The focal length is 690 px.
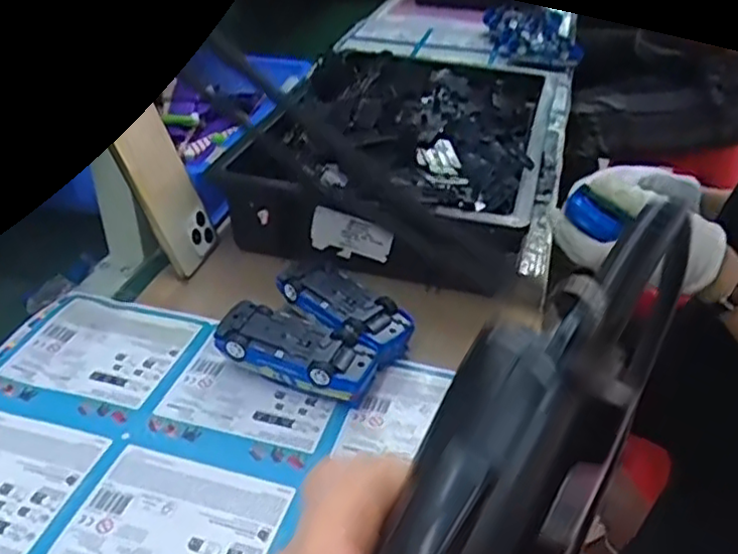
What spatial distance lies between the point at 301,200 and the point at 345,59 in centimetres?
42.3

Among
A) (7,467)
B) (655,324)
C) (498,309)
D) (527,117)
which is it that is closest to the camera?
(655,324)

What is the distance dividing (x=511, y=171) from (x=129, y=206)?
0.389 meters

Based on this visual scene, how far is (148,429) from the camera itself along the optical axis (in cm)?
52.9

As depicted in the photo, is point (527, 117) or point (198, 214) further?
point (527, 117)

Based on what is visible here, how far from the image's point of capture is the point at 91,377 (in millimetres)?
578

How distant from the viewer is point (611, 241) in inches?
21.99

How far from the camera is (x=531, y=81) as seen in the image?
100.4cm

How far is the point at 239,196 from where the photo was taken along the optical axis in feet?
2.289

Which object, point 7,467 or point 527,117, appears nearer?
point 7,467

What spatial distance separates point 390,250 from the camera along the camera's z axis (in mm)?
684

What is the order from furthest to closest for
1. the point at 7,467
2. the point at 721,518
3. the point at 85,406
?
the point at 721,518
the point at 85,406
the point at 7,467

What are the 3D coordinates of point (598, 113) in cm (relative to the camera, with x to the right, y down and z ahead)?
(58.2, -41.5, 176.0)

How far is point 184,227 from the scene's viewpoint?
0.705 meters

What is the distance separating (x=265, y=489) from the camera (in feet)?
1.594

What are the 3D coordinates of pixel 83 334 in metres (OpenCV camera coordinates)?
(-0.257, 0.052, 0.623)

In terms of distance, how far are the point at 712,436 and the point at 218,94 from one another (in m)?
0.749

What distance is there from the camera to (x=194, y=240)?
2.353ft

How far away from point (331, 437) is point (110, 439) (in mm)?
166

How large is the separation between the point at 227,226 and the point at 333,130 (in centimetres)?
15.5

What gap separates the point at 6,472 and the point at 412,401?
0.998ft

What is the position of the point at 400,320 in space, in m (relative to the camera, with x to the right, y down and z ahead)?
(0.027, 0.037, 0.590)
